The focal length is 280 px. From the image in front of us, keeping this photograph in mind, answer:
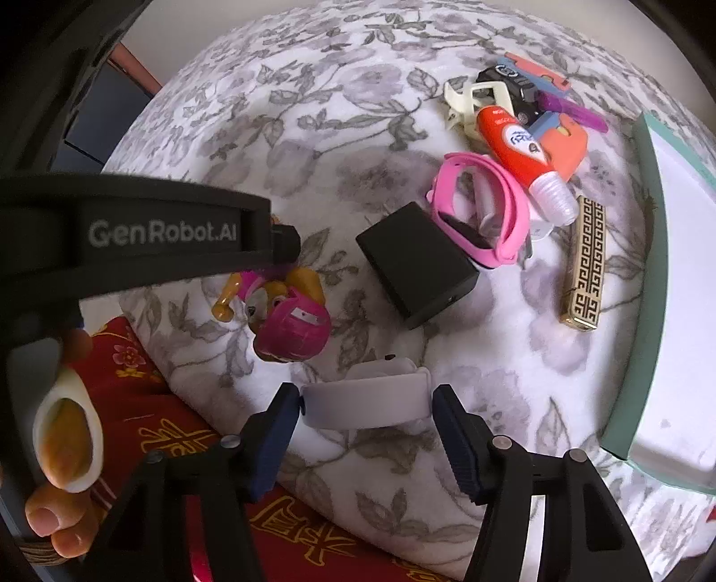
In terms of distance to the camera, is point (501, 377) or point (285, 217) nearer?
point (501, 377)

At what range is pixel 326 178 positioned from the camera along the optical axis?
0.177 meters

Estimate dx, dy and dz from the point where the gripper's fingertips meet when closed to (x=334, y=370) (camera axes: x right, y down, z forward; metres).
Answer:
(-0.017, -0.006, 0.023)

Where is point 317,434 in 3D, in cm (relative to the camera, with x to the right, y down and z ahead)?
(-2.6, 6.9, 14.6)

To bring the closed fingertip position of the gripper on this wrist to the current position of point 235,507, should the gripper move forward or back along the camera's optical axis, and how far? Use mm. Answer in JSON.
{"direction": "back", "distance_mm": 80}

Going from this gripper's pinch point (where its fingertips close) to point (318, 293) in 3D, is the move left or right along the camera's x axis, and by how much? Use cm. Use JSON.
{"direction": "left", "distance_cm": 2.0}

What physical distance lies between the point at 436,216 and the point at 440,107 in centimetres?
11.6

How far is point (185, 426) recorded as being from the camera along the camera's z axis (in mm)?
141

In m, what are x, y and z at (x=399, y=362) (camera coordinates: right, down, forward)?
(0.017, 0.022, 0.127)

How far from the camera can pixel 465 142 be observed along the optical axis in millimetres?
156

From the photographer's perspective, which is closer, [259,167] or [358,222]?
[358,222]

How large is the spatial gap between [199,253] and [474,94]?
0.801 feet

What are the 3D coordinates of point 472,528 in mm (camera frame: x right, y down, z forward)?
(63, 123, 114)

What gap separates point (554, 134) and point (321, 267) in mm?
182

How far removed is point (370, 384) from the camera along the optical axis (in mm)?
102

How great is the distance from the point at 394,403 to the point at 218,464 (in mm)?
68

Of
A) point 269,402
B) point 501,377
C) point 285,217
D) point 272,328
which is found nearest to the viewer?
point 272,328

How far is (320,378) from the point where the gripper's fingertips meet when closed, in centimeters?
3.4

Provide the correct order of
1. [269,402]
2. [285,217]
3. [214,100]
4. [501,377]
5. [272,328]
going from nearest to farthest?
[272,328], [501,377], [269,402], [285,217], [214,100]

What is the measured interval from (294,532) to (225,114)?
0.403 m

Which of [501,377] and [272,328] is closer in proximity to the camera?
[272,328]

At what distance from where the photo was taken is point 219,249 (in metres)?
0.047

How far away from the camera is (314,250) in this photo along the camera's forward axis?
0.552ft

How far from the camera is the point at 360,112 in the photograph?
182 millimetres

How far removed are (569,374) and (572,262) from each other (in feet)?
0.205

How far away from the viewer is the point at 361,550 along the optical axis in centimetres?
11.8

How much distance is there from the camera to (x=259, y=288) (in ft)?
0.380
